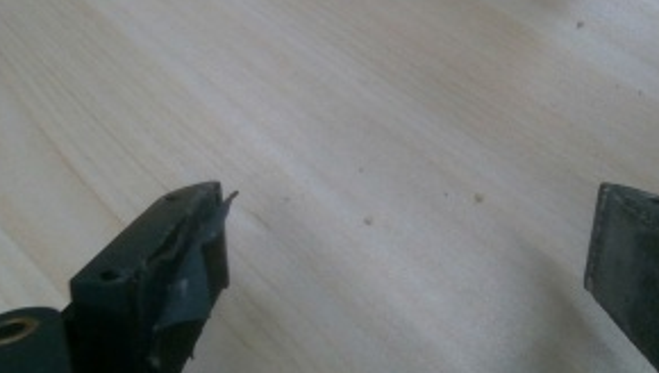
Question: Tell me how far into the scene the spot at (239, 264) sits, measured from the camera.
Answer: Roughly 12.0 centimeters

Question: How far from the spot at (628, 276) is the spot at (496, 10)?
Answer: Roughly 10.1 centimeters

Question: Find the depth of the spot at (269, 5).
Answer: Roughly 15.7 centimeters

